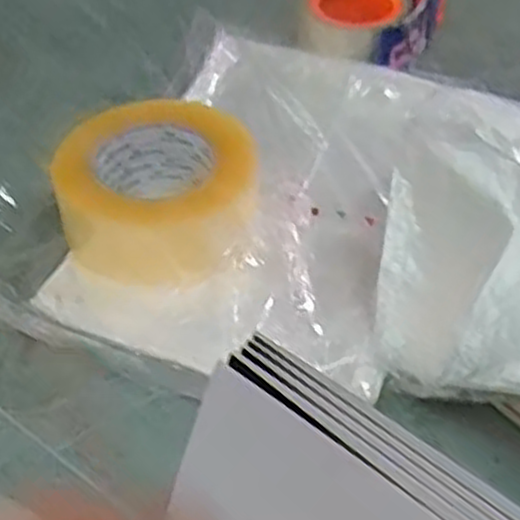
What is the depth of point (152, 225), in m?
0.480
